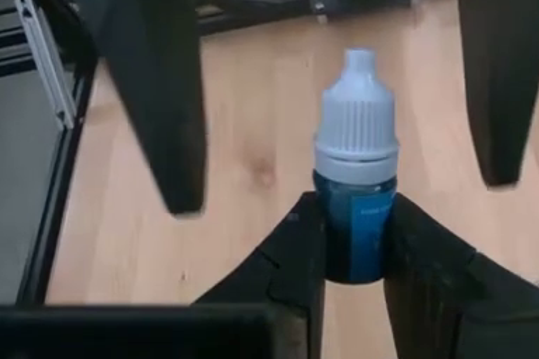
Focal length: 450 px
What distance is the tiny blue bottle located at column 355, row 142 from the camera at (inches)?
3.6 in
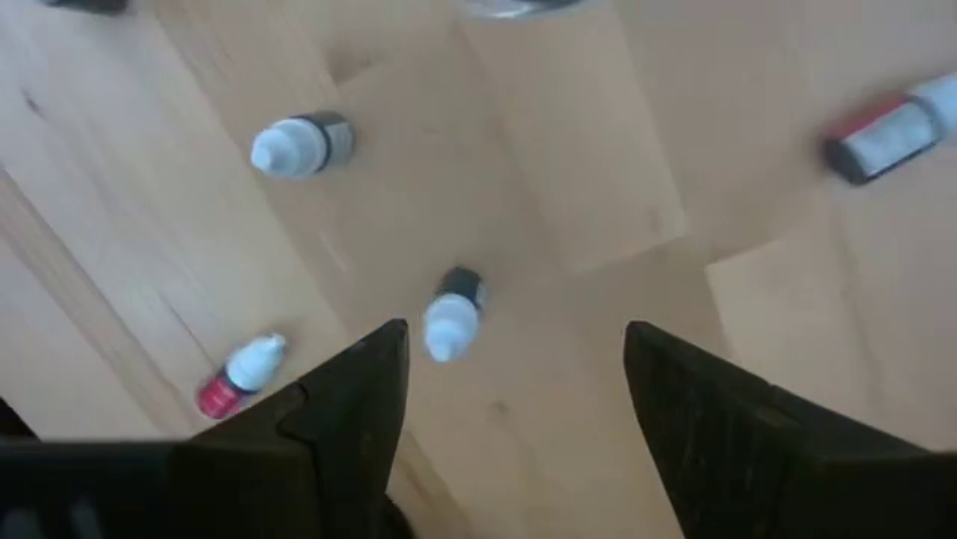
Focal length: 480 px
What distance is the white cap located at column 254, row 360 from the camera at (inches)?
7.7 in
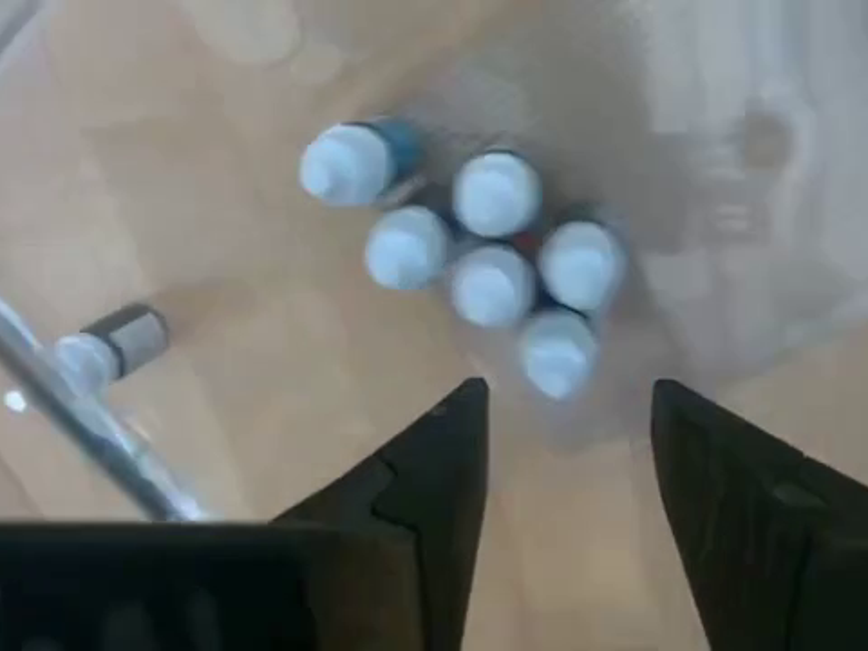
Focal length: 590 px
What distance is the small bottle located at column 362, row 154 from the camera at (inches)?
5.0 in
